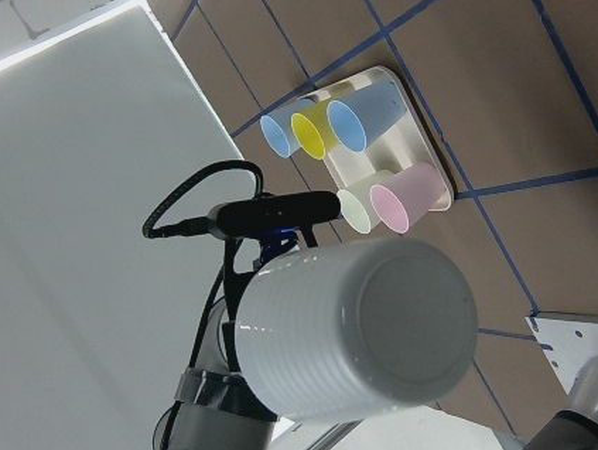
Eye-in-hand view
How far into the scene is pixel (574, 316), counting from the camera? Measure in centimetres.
81.4

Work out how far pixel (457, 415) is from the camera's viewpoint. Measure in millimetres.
1339

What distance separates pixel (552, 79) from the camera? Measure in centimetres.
63.3

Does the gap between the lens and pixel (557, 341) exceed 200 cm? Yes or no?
No.

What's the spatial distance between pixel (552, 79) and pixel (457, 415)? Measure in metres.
0.892

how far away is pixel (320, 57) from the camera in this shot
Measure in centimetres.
97.3

